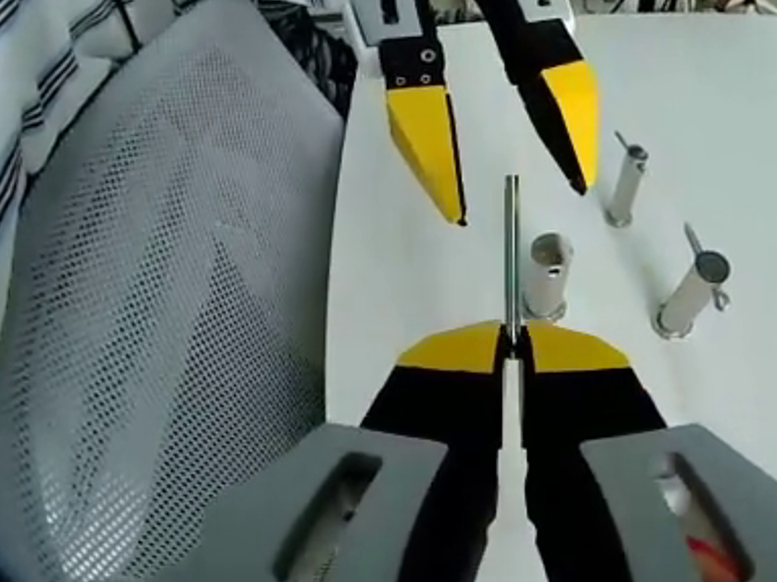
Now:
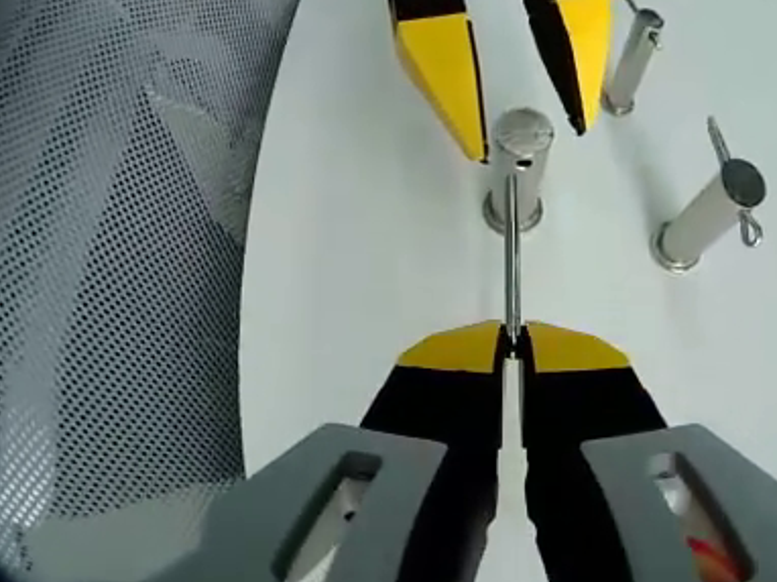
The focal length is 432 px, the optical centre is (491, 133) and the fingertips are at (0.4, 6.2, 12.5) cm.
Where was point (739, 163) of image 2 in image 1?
[708, 254]
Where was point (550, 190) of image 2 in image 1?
[570, 293]
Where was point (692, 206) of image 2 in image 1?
[680, 289]
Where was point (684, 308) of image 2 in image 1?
[684, 366]
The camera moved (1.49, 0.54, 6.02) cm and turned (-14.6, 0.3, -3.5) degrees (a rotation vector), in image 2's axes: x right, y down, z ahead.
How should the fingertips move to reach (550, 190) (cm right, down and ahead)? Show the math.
Same point in image 1: (570, 293)
Lens distortion: too large to triangulate
Depth ≈ 19.9 cm
Right of the camera = (x − centre x) × depth ÷ focal length = (550 − 491) × 19.9 ÷ 432 = 2.7 cm
Down from the camera = (y − centre y) × depth ÷ focal length = (190 − 133) × 19.9 ÷ 432 = 2.6 cm
From the fingertips = (right, down, depth) − fingertips = (2.7, 2.6, 19.9) − (0.4, 6.2, 12.5) = (2.3, -3.6, 7.4) cm
Would the fingertips close on that exact spot? no
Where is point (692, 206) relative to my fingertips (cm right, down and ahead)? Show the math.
Same point in image 1: (680, 289)
Lens distortion: too large to triangulate
Depth ≈ 15.4 cm
Right of the camera ≈ 7.8 cm
Down from the camera ≈ 2.8 cm
From the fingertips = (right, down, depth) − fingertips = (7.8, 2.8, 15.4) − (0.4, 6.2, 12.5) = (7.4, -3.4, 2.9) cm
Would the fingertips close on that exact spot? no
